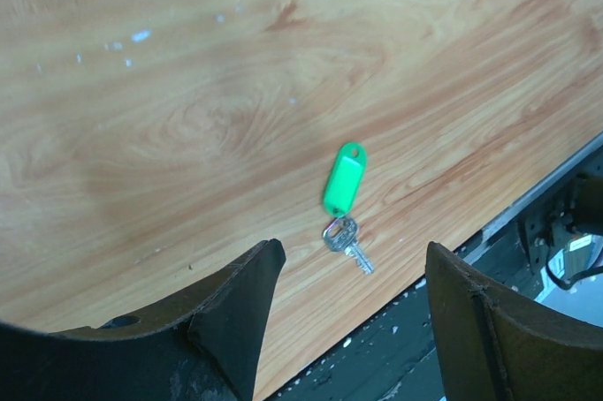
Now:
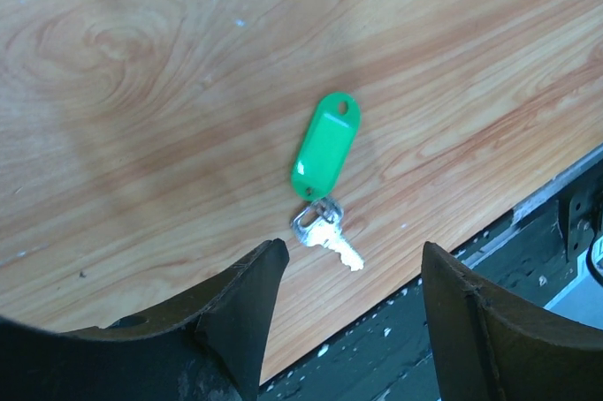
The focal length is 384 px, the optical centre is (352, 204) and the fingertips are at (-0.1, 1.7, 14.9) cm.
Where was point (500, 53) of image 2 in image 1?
[457, 114]
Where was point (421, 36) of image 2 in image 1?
[402, 105]
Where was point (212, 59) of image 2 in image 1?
[276, 123]
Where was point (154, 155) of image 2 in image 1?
[238, 185]
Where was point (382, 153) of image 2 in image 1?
[382, 184]
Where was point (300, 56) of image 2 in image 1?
[327, 119]
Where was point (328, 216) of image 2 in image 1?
[348, 230]
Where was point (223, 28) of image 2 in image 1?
[283, 104]
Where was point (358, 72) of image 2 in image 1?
[363, 129]
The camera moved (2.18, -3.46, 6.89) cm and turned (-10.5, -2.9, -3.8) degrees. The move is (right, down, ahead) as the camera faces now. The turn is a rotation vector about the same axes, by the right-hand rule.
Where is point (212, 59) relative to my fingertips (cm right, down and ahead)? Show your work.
Same point in image 1: (276, 123)
Lens distortion: small
With the camera's turn undone = (276, 123) rotated by (10.5, 2.9, 3.8) degrees = (300, 42)
Disparity in x = 300 - 212 = 88 px
Pixels from centre = 300 - 352 = -52 px
Depth = (focal length * move right - pixels from centre * move ahead) / disparity = (384 * 2.18 - (-52) * 6.89) / 88 = (837.12 - (-358.28)) / 88 = 1195.4 / 88 = 13.6 cm
Right of the camera = (x - centre x) * depth / focal length = (212 - 352) * 13.6 / 384 = -5.0 cm
Down from the camera = (y - centre y) * depth / focal length = (59 - 204) * 13.6 / 384 = -5.1 cm
Offset = (right, down, depth) - fingertips = (-5.0, -5.1, 13.6) - (-0.1, 1.7, 14.9) = (-4.9, -6.8, -1.3) cm
Between the fingers? no
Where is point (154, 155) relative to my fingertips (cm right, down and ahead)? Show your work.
Same point in image 1: (238, 185)
Lens distortion: small
With the camera's turn undone = (238, 185) rotated by (10.5, 2.9, 3.8) degrees = (260, 107)
Disparity in x = 260 - 154 = 106 px
Pixels from centre = 260 - 352 = -92 px
Depth = (focal length * move right - pixels from centre * move ahead) / disparity = (384 * 2.18 - (-92) * 6.89) / 106 = (837.12 - (-633.88)) / 106 = 1471 / 106 = 13.9 cm
Right of the camera = (x - centre x) * depth / focal length = (154 - 352) * 13.9 / 384 = -7.2 cm
Down from the camera = (y - centre y) * depth / focal length = (155 - 204) * 13.9 / 384 = -1.8 cm
Offset = (right, down, depth) - fingertips = (-7.2, -1.8, 13.9) - (-0.1, 1.7, 14.9) = (-7.1, -3.5, -1.0) cm
Between the fingers? no
